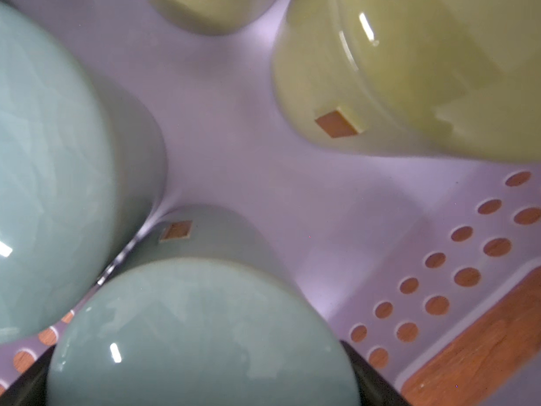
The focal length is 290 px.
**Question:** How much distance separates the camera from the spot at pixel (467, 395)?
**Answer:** Roughly 18.8 cm.

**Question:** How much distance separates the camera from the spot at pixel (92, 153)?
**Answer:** Roughly 5.6 cm.

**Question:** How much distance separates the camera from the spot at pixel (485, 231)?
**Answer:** Roughly 14.6 cm.

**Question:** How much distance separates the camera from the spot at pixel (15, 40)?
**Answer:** Roughly 4.9 cm.

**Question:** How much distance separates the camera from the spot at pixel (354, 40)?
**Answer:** Roughly 6.8 cm.

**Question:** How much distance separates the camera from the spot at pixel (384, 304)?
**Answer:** Roughly 15.6 cm.

